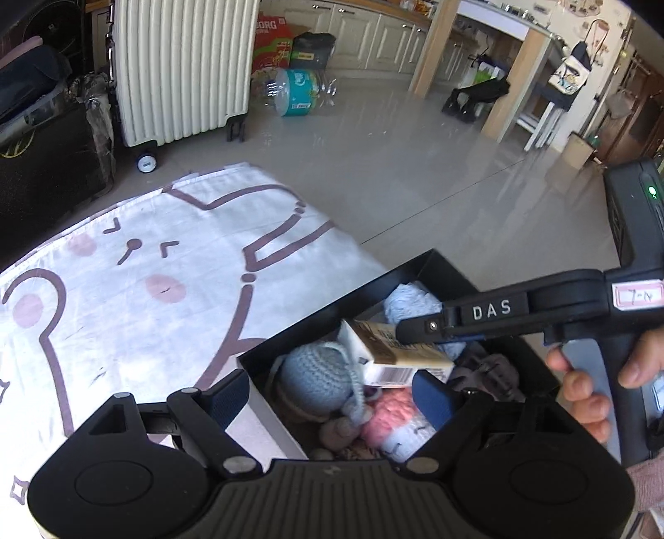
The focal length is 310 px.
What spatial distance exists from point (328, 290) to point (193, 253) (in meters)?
0.145

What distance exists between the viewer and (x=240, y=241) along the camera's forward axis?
31.8 cm

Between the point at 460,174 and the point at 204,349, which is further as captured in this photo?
the point at 460,174

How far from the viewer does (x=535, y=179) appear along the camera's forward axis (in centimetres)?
114.7

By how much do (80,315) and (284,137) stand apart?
2.559 ft

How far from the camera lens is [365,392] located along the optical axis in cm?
20.2

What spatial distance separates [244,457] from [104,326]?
252 millimetres

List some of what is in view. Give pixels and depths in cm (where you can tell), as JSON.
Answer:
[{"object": "pale blue fluffy cloth", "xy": [410, 304], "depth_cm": 26.0}, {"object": "glossy floor", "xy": [394, 174], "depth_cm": 80.3}, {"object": "black box", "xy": [315, 314], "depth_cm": 20.3}, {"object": "pack", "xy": [399, 352]}, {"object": "cream ribbed suitcase", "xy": [183, 66], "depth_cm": 49.1}]

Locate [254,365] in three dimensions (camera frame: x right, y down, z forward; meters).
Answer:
(-0.048, 0.040, 0.189)

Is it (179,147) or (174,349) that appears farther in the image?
(179,147)

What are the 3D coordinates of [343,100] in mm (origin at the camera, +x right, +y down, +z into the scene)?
(54, -860, 1113)

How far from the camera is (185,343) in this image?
0.240m

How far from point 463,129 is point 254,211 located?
142.5 cm

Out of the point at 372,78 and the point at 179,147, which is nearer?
the point at 179,147

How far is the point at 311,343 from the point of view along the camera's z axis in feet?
0.695

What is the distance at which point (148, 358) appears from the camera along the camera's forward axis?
0.225m

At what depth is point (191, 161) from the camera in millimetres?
680

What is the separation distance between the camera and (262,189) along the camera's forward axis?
1.237 ft
